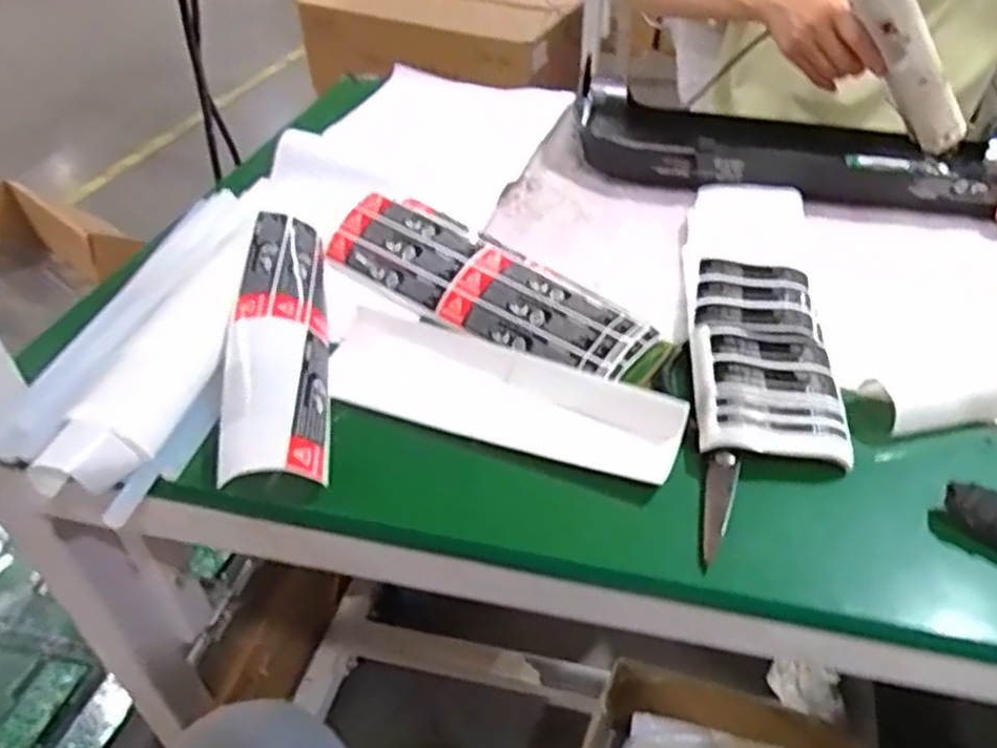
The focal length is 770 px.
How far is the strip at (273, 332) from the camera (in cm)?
50.9
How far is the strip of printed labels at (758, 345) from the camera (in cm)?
58.3
